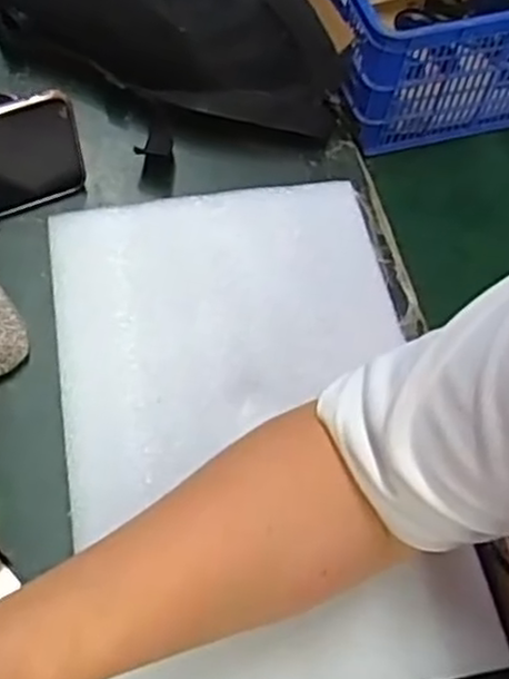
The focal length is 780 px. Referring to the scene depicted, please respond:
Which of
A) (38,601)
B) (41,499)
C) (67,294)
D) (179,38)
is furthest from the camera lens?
(179,38)

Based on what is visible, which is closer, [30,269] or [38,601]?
[38,601]

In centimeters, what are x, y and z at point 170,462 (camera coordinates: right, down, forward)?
(-5.0, 7.1, 47.2)

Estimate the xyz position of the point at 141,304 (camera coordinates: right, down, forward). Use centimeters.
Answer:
(-7.4, -2.3, 50.9)

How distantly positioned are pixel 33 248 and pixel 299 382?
8.04 inches

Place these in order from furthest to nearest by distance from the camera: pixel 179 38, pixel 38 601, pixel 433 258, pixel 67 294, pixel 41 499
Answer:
1. pixel 433 258
2. pixel 179 38
3. pixel 67 294
4. pixel 41 499
5. pixel 38 601

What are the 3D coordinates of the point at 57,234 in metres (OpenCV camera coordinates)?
(-0.137, -0.073, 0.532)

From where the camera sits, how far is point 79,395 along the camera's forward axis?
1.578ft

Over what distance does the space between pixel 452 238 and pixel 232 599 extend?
1.25 meters

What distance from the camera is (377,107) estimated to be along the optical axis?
1.37m

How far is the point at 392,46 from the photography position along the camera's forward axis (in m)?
1.23

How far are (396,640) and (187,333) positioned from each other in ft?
0.69

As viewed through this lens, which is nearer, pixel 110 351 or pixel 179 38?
pixel 110 351

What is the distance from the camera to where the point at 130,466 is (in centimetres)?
46.7

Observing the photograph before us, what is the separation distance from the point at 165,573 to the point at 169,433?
0.472 feet

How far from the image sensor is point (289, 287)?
528 millimetres

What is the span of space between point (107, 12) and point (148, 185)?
0.459ft

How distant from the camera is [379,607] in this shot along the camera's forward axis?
0.44m

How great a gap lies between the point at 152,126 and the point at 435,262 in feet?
3.24

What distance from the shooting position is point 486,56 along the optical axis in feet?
4.35

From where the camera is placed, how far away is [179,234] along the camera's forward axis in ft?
1.74

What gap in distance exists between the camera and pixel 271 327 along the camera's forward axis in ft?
1.69
